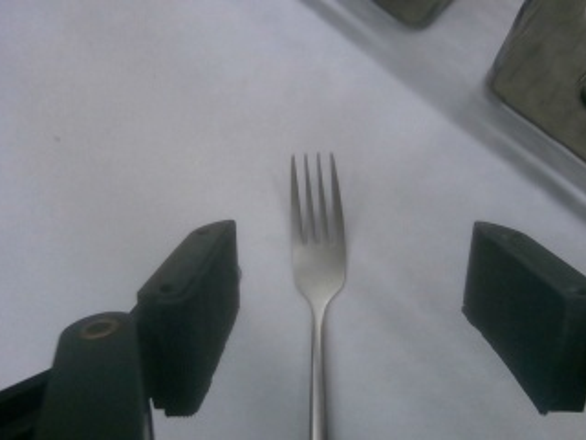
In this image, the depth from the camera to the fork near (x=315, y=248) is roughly 18.0 cm.
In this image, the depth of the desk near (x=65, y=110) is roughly 21.7 cm.
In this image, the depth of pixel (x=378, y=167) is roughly 18.3 cm.
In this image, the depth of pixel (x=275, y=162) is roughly 19.2 cm.
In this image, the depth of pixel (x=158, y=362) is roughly 7.0 cm.
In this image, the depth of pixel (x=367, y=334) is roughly 16.9 cm.
